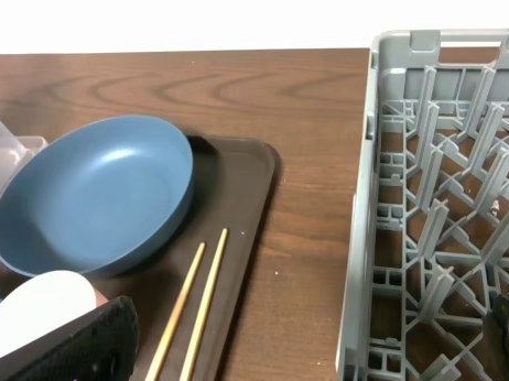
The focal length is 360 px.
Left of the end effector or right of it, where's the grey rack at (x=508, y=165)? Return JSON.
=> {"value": "right"}
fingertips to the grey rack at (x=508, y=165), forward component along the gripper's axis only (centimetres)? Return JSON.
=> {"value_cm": 19.3}
